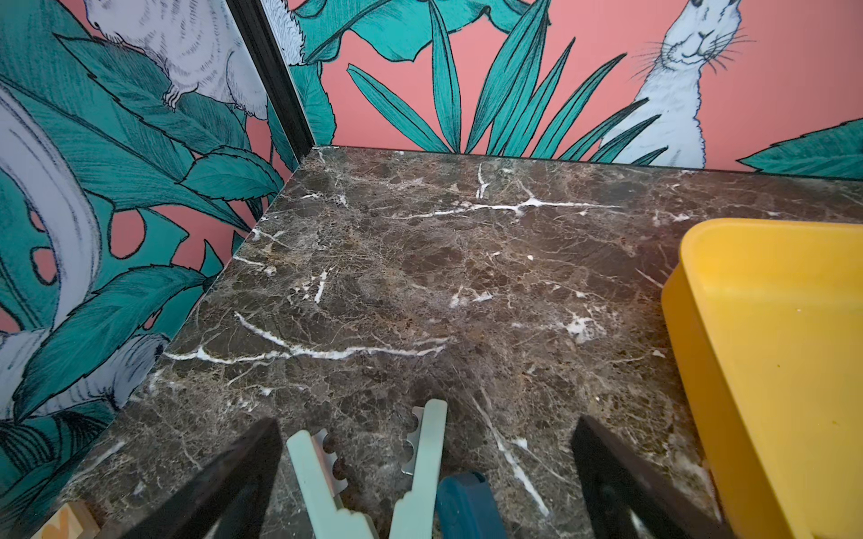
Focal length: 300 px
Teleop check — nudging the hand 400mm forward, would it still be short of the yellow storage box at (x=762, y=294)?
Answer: No
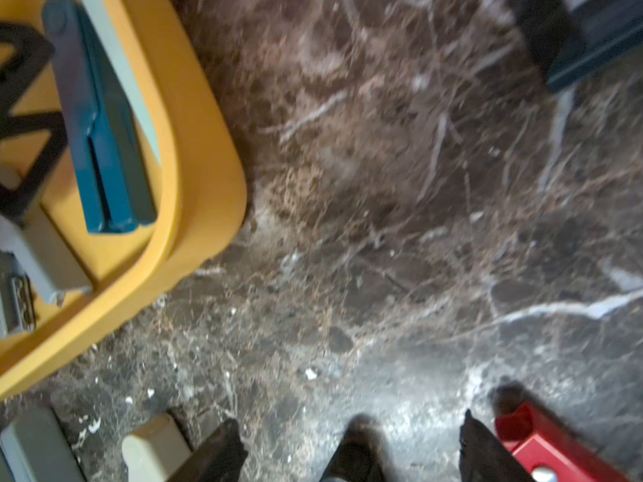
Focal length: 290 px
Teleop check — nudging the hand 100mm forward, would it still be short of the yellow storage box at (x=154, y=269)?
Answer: No
